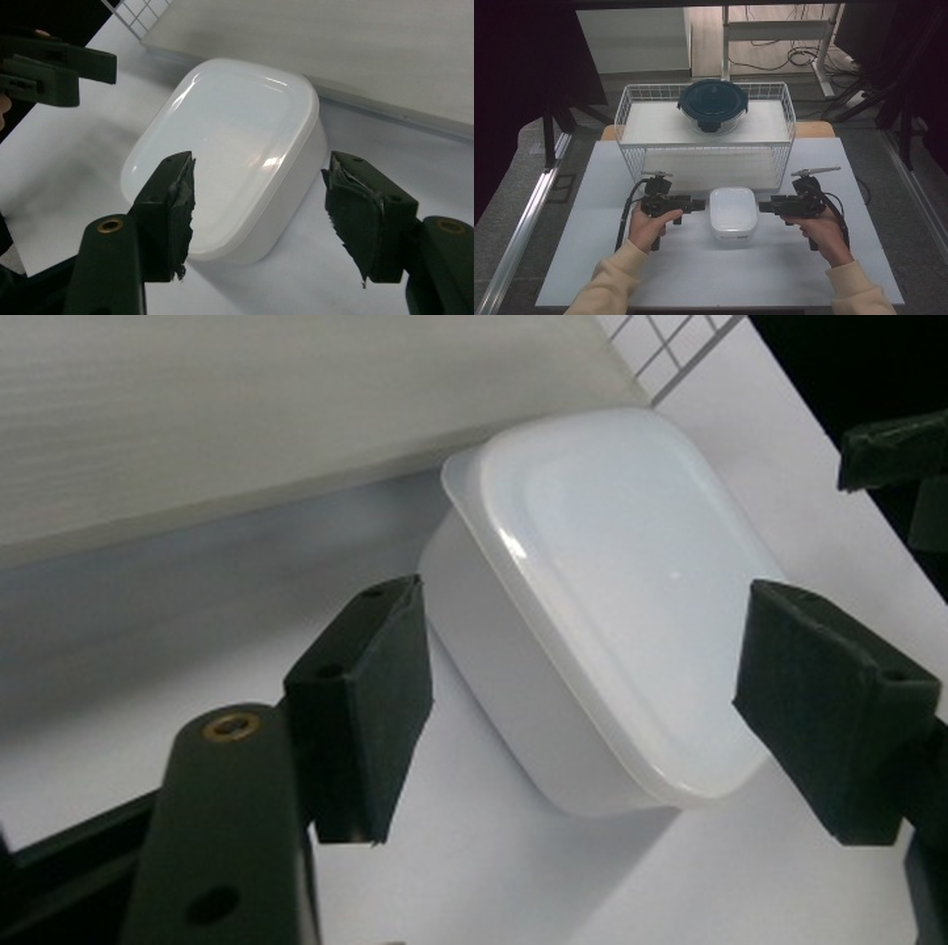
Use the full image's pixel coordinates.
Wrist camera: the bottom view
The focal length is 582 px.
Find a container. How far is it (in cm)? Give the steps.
Pixel: (610, 597)
Endpoints: (497, 439), (733, 792)
Apparent size = sqrt((733 - 497)^2 + (792 - 439)^2) = 425 px
Real size: about 12.0 cm
Distance = focal length * real size / apparent size = 582 * 12.0 / 425 = 16.4 cm
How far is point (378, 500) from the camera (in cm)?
21.3
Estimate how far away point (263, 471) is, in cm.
17.8
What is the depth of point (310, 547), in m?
0.192
